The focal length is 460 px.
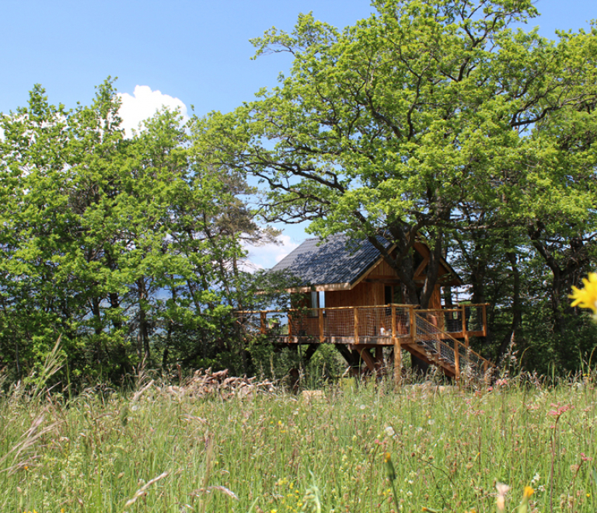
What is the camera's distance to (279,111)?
16703mm

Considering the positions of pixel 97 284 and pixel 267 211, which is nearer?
pixel 97 284

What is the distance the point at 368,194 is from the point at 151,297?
8.08 m

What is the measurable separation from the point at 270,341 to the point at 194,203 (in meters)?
5.98

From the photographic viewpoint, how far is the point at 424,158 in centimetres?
1435

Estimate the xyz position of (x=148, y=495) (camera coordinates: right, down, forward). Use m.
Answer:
(-0.76, 1.21, 2.31)

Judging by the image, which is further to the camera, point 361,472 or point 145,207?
point 145,207

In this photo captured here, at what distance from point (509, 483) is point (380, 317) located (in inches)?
549

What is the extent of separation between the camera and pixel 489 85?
15.9 meters

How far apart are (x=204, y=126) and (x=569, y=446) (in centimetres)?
1815

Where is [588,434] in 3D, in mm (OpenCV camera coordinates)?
(2080, 1282, 3273)

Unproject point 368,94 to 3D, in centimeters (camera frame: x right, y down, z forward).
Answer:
(238, -555, 1561)

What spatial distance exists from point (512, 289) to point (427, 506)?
23.7 metres

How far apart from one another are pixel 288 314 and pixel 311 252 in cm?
631

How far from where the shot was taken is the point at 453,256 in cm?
2423

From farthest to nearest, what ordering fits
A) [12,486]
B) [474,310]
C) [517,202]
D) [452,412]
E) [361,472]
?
[474,310] > [517,202] > [452,412] > [12,486] > [361,472]

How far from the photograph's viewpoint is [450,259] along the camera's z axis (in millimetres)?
24438

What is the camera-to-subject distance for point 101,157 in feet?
59.1

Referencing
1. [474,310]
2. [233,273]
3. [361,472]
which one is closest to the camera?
[361,472]

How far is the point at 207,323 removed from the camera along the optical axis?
48.7 ft

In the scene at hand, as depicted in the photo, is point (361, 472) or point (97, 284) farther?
point (97, 284)

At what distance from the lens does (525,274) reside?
23375mm
